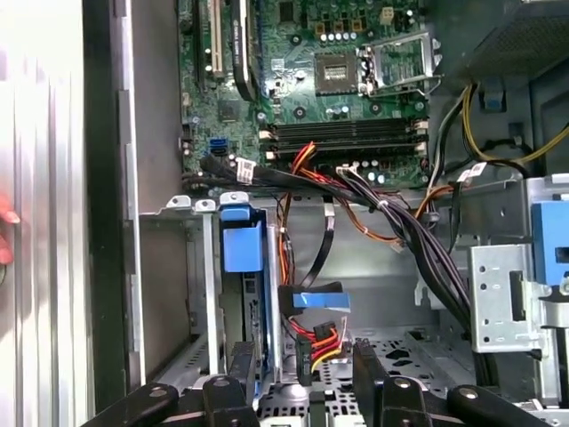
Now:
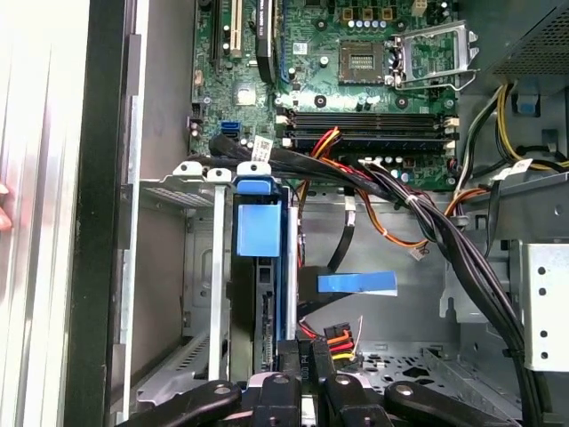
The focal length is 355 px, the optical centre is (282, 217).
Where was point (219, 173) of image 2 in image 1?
[205, 204]
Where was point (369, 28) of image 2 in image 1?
[341, 40]
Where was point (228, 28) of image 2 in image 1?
[210, 51]
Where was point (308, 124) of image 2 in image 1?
[289, 135]
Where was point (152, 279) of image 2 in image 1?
[158, 290]
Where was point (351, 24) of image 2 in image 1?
[324, 38]
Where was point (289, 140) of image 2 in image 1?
[272, 153]
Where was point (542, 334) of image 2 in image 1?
[485, 321]
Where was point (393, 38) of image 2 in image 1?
[364, 48]
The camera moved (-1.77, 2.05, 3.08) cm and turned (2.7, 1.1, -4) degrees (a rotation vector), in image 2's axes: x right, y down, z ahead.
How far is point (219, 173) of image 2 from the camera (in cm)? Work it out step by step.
Match in image 1: (205, 204)
Lens distortion: small
Without the rotation = (205, 204) rotated by (-2.7, -1.1, 4) degrees = (198, 215)
Disparity in y = 215 - 173 = 42 px
Pixels from centre = 215 - 217 = -2 px
Depth = (focal length · move down - pixels from centre · move ahead) / disparity = (355 · 2.05 - (-2) · 3.08) / 42 = (727.75 - (-6.16)) / 42 = 733.91 / 42 = 17.5 cm
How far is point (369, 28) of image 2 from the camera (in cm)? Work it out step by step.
Match in image 1: (341, 40)
Lens distortion: small
Without the rotation = (341, 40) rotated by (-2.7, -1.1, 4) degrees = (344, 65)
Disparity in y = 65 - 28 = 37 px
Pixels from centre = 65 - 217 = -152 px
Depth = (focal length · move down - pixels from centre · move ahead) / disparity = (355 · 2.05 - (-152) · 3.08) / 37 = (727.75 - (-468.16)) / 37 = 1195.91 / 37 = 32.3 cm
